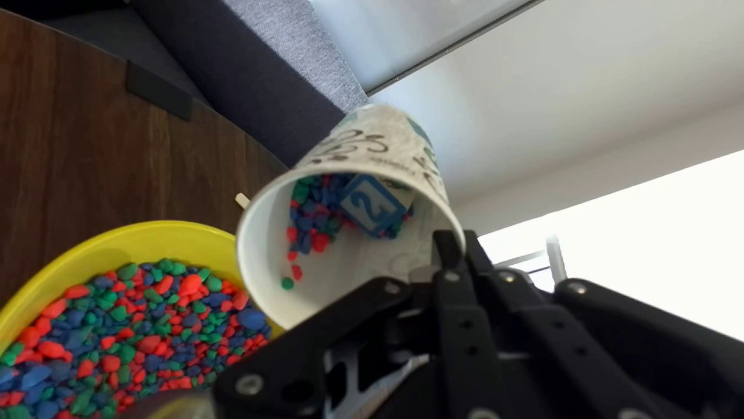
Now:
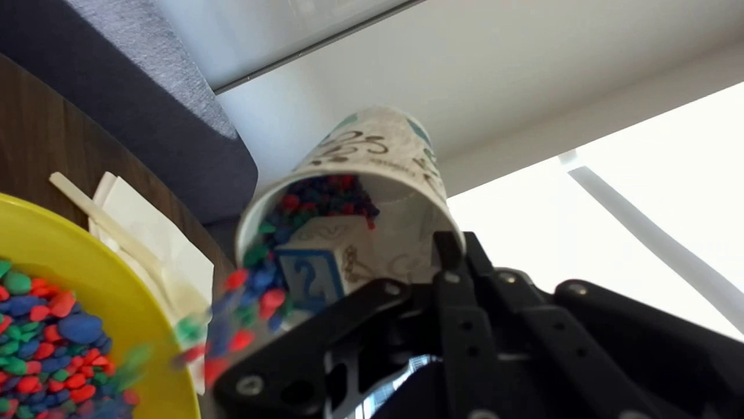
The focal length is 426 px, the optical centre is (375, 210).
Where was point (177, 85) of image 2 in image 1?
[335, 91]
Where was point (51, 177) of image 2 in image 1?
[236, 197]
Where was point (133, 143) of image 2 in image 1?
[300, 145]
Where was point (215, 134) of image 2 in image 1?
hidden
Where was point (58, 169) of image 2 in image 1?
[241, 191]
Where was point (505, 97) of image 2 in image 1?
[688, 75]
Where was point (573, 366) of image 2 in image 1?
on the gripper
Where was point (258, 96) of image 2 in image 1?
[407, 95]
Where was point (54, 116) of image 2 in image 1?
[239, 149]
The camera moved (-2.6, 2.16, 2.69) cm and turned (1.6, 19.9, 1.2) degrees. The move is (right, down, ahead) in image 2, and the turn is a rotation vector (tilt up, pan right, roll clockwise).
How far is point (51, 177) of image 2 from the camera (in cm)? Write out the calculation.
Same point in image 1: (236, 197)
Lens distortion: small
Corrected for the turn = (236, 197) rotated by (-1.6, -19.9, -1.2) degrees = (42, 213)
Disparity in y = 213 - 177 = 36 px
Pixels from centre = 213 - 210 = 3 px
Depth = (focal length * move down - pixels from centre * move ahead) / disparity = (426 * 2.16 - 3 * 2.69) / 36 = (920.16 - 8.07) / 36 = 912.09 / 36 = 25.3 cm
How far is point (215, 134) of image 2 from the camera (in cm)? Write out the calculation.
Same point in image 1: hidden, so can't triangulate
Estimated depth ≈ 128.8 cm
